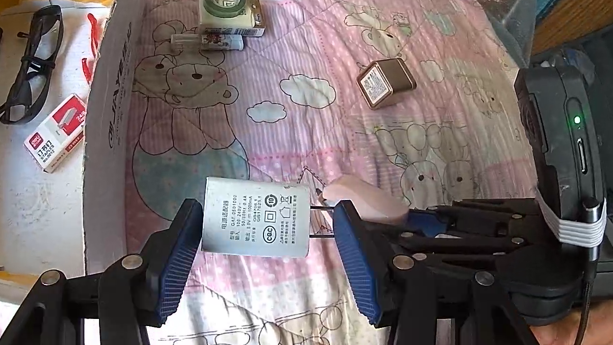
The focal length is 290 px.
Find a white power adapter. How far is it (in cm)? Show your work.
Position in the image: (256, 225)
Endpoints: (203, 214), (310, 221)
Span in the image = √((310 - 203)² + (221 - 214)²) = 107 px
Actual span ≈ 4.1 cm
Distance = focal length · actual span / span in the image = 290 · 4.1 / 107 = 11.1 cm
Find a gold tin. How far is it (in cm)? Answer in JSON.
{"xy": [386, 83], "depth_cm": 31.3}
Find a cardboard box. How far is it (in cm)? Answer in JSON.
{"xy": [116, 93], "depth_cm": 18.1}
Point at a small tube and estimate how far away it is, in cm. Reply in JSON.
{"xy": [215, 41], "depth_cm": 30.5}
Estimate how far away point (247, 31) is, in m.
0.319
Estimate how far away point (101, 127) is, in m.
0.145
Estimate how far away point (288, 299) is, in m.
0.227
